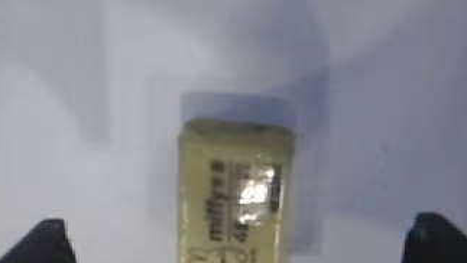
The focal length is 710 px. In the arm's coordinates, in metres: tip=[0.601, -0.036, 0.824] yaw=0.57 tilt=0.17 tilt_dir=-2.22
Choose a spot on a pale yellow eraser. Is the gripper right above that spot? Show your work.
Pale yellow eraser: pixel (234, 165)
Where the gripper would land: (243, 186)
Offset right in the image ~ -0.002 m
Offset up in the image ~ 0.004 m
Image right, in the arm's axes = (cos(yaw), sin(yaw)) = (cos(0.57), sin(0.57)) = (0.842, 0.540)
Image up, in the arm's axes = (-sin(yaw), cos(yaw)) = (-0.540, 0.842)
Move = offset right * image right + offset up * image up = -0.002 * (0.842, 0.540) + 0.004 * (-0.540, 0.842) = (-0.004, 0.002) m
New position = tip + move = (0.601, -0.036) + (-0.004, 0.002) = (0.597, -0.034) m
Length of the move = sqrt((-0.004)**2 + 0.002**2) = 0.004 m
Lined up (within 0.02 m)? 0.004 < 0.02, so yes
